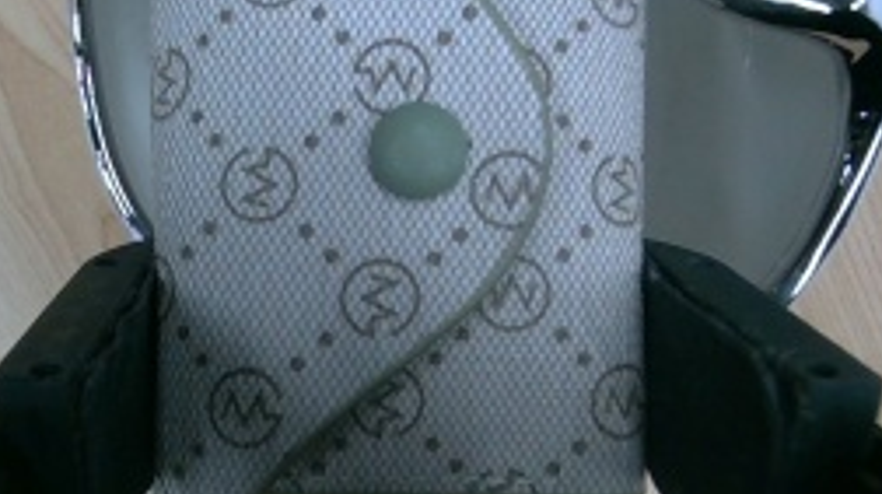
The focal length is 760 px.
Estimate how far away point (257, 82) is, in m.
0.080
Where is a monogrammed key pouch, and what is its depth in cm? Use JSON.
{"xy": [397, 173], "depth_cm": 7.9}
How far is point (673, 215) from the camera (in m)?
0.097
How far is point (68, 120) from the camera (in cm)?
20.2
